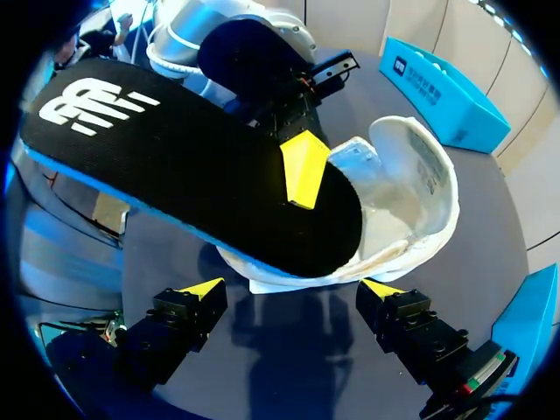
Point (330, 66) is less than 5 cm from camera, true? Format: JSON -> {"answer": false}
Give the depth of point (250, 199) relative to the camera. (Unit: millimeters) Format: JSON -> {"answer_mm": 75}
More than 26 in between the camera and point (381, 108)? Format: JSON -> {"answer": false}
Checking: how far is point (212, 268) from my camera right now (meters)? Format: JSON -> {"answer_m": 0.203}
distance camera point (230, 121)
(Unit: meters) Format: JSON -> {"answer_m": 0.073}
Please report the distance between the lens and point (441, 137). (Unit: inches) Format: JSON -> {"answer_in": 11.2}
